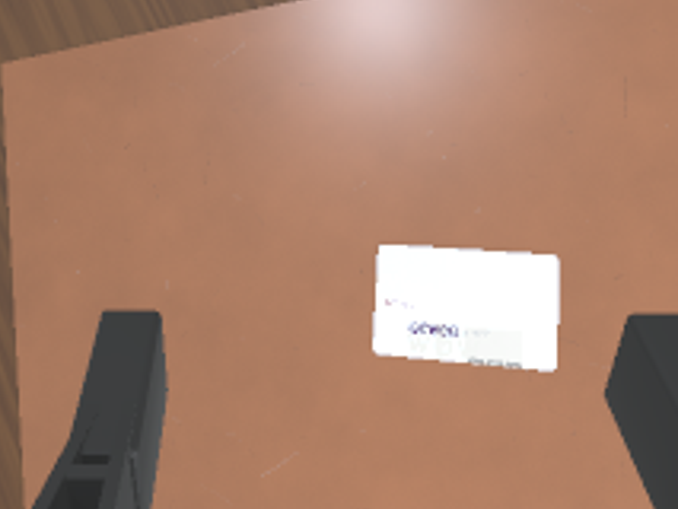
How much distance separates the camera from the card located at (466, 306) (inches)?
16.2in.

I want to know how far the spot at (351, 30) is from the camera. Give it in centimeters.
42.9cm, roughly.

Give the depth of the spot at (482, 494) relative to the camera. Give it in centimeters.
I'd estimate 40.6cm.

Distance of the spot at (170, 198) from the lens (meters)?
It's 0.438m away.

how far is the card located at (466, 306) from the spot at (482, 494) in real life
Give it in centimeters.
About 8.6cm, straight-line.

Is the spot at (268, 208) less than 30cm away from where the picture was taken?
Nope

